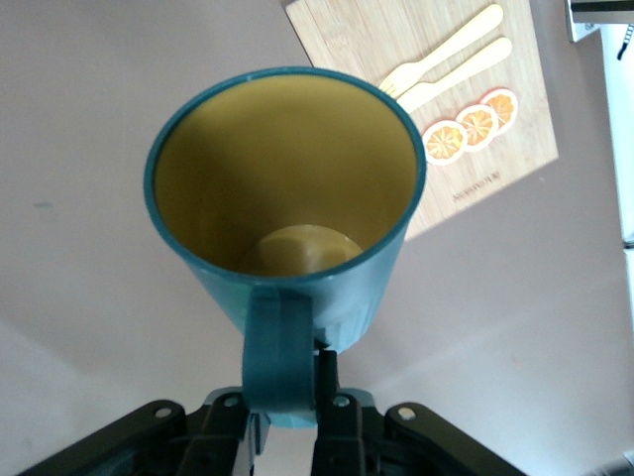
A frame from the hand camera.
What's the depth of the spot at pixel (554,453) in this frame? In cm, please. Digits only.
Answer:
100.4
Are the camera and the spot at pixel (117,274) separated by more than 20 cm?
Answer:
yes
What distance separates the spot at pixel (55,201) from the camera? In cm, please. Digits only.
Answer:
45.6
Is the spot at pixel (563,59) less than 28 cm from the camera?
Answer:
no
At what distance from the camera does the spot at pixel (521,218) appear? In cm, please. Digits only.
Answer:
59.1
What is the direct line distance between the spot at pixel (117,274) and the spot at pixel (505,38)? In cm, please. Digits only.
Answer:
56.4
Where along the depth axis is the spot at pixel (387,110), counting from the camera? In cm, please. Digits only.
Answer:
11.7
